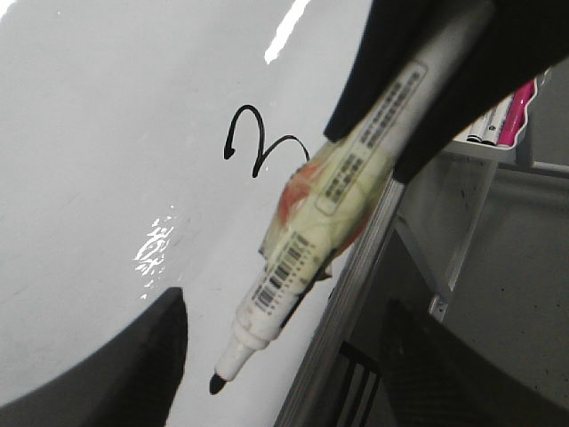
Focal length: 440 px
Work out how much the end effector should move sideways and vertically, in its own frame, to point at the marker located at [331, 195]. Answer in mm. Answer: right 13 millimetres and up 31 millimetres
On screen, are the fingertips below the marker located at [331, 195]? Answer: yes
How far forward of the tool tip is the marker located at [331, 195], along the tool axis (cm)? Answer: 1.3 centimetres
